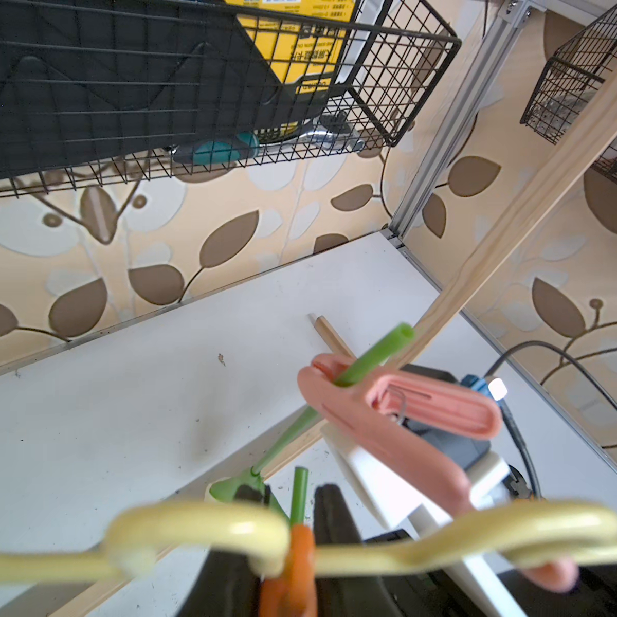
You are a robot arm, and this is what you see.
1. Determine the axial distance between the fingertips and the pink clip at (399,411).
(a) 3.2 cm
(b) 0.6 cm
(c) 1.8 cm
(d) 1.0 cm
(a) 3.2 cm
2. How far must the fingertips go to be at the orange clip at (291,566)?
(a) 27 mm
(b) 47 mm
(a) 27 mm
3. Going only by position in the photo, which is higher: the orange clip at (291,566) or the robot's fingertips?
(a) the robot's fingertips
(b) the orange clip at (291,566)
(a) the robot's fingertips
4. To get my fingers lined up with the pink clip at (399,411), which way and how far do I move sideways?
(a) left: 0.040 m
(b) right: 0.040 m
(b) right: 0.040 m
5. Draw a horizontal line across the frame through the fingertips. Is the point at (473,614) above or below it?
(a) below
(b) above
(a) below
